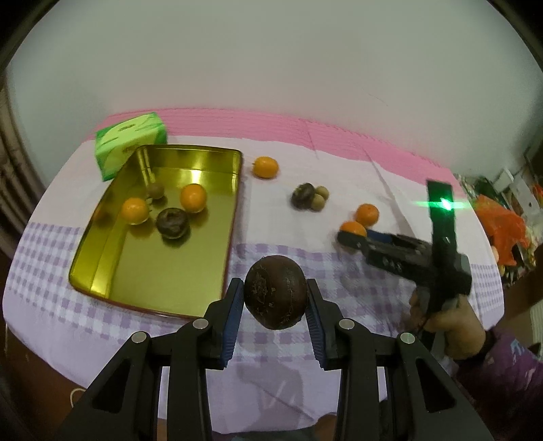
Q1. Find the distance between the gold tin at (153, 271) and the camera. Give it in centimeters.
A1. 21.2

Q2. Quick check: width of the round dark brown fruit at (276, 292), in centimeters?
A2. 3.5

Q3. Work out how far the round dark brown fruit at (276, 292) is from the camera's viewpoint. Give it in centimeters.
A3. 10.2

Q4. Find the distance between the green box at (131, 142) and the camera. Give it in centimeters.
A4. 25.9

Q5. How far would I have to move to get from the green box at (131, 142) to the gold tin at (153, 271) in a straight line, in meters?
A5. 0.213

